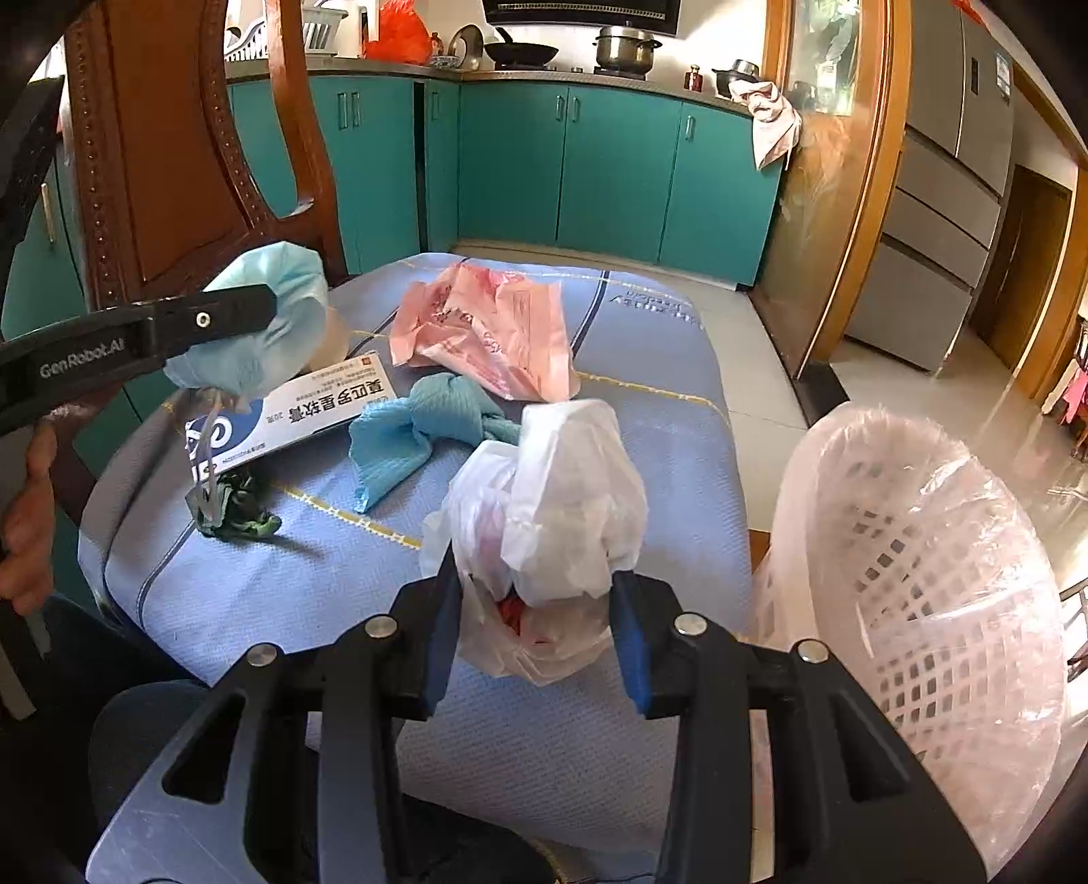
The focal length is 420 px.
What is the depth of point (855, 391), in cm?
112.8
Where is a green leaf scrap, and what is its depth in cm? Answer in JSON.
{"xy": [236, 511], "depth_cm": 17.6}
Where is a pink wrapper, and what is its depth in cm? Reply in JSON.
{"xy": [490, 327], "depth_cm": 24.3}
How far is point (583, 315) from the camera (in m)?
0.35
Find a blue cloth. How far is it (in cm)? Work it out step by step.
Location: (420, 422)
Opposite edges: (354, 463), (492, 399)
Apparent span = √((492 - 354)² + (463 - 399)²) = 152 px
Physical span ≈ 8.0 cm
Distance = focal length × physical span / apparent span = 420 × 8.0 / 152 = 22.1 cm
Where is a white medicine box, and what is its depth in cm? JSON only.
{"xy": [307, 415], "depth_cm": 20.9}
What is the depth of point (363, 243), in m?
0.99
